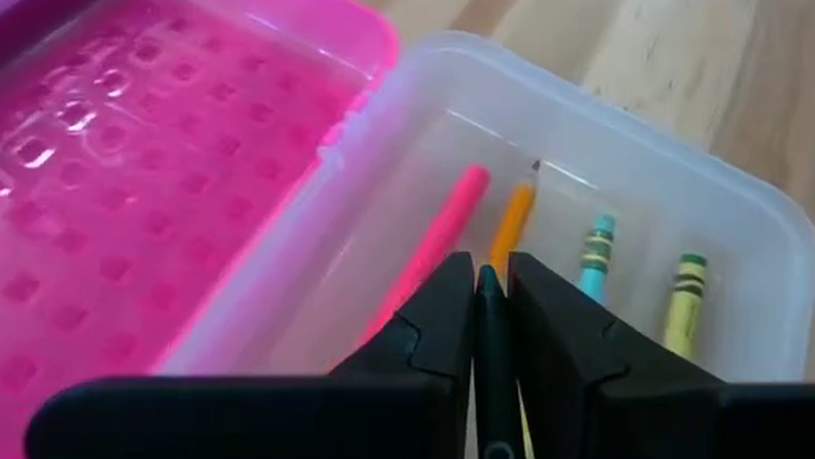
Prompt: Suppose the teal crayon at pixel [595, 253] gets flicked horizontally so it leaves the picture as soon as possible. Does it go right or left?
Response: Right

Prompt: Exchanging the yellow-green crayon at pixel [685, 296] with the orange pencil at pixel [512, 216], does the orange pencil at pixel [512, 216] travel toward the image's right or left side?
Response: Right

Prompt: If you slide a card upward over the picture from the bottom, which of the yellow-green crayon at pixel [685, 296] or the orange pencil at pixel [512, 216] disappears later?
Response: The orange pencil

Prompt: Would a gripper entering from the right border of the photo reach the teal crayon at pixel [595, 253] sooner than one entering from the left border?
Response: Yes

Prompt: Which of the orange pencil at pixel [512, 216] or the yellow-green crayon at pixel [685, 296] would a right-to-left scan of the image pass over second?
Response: The orange pencil

